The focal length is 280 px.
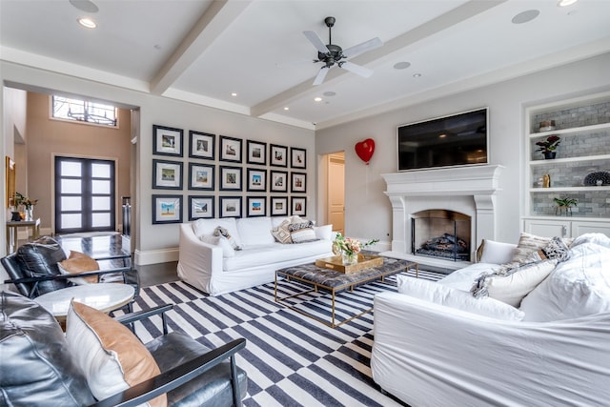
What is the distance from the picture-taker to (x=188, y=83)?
16.2 feet

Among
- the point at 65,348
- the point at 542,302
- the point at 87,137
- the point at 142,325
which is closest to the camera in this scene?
the point at 65,348

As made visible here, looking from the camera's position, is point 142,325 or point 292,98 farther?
point 292,98

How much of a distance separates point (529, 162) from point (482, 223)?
1.13 metres

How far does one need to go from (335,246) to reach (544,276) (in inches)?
78.9

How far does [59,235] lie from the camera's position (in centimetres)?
876

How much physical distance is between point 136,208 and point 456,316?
5.46 meters

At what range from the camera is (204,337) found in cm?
238

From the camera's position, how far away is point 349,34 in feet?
11.5

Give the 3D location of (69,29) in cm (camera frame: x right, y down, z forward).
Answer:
(-279, -206, 337)

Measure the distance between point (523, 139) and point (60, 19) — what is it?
20.6ft

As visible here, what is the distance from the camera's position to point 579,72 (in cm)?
383

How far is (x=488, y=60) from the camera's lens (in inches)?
162

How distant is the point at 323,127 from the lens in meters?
7.27

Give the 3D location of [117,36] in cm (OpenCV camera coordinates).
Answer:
(-231, -206, 351)

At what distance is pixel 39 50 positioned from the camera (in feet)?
12.7

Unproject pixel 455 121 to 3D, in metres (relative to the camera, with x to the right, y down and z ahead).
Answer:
(2.63, -1.44, 4.99)

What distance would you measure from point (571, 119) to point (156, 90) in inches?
256

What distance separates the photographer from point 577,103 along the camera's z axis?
411 cm

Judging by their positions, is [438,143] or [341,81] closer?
[341,81]

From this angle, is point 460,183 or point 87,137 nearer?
point 460,183

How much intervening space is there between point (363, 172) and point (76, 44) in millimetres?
5308

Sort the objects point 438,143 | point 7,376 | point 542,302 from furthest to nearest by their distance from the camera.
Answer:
point 438,143 → point 542,302 → point 7,376
